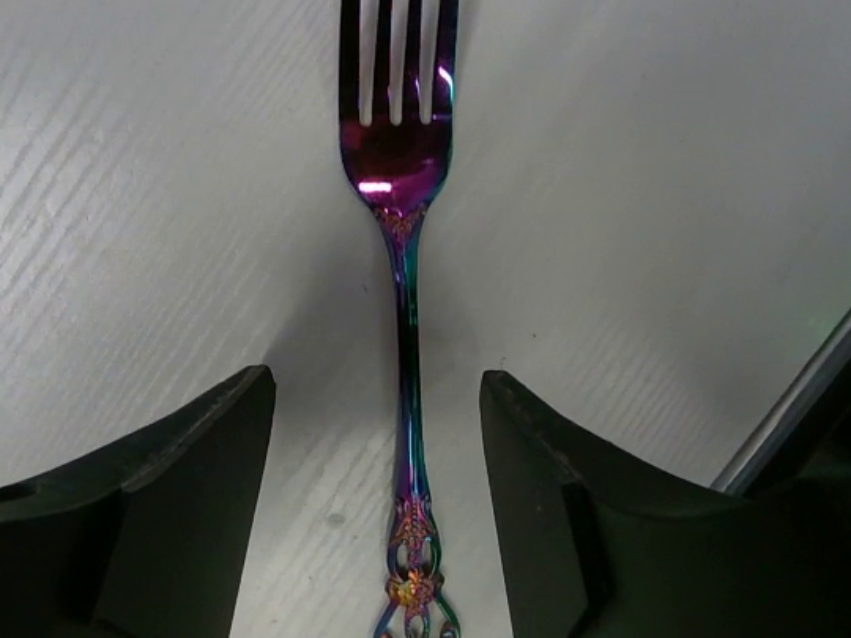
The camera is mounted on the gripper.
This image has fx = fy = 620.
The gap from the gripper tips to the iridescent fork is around 5 centimetres.
